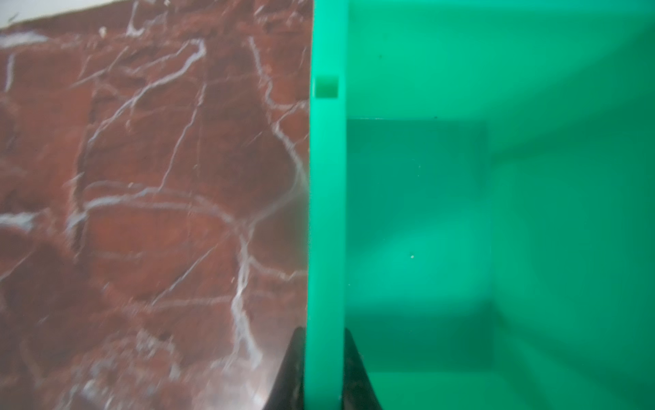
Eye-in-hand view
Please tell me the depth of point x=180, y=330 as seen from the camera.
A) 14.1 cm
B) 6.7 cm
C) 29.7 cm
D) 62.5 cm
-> A) 14.1 cm
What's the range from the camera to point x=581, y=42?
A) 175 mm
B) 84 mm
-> B) 84 mm
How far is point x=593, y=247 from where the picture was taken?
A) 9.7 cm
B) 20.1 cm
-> A) 9.7 cm
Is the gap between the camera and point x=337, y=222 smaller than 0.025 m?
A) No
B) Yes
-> A) No
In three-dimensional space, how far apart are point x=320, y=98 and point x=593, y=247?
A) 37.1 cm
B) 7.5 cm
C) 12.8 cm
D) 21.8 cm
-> C) 12.8 cm
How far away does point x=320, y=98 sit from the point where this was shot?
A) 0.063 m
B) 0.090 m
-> A) 0.063 m
